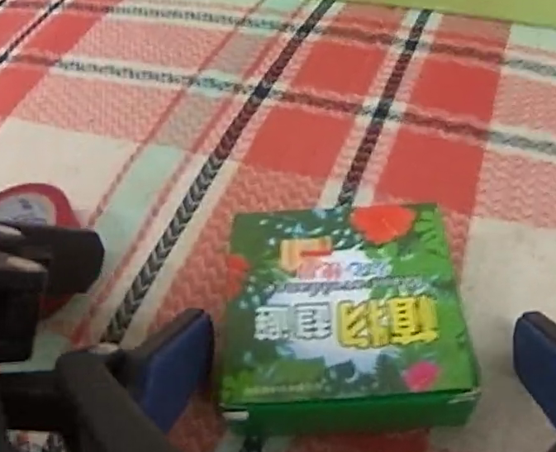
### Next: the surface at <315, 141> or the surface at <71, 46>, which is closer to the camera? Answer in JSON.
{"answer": "surface at <315, 141>"}

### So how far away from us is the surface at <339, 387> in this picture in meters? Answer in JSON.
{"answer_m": 0.14}

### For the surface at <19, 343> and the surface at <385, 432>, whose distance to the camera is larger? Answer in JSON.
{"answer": "surface at <385, 432>"}

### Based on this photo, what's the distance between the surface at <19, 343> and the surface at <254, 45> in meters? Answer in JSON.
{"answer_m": 0.20}

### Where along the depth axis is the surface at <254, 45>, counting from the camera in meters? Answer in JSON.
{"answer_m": 0.27}

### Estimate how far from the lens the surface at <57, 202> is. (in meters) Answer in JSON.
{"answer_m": 0.20}

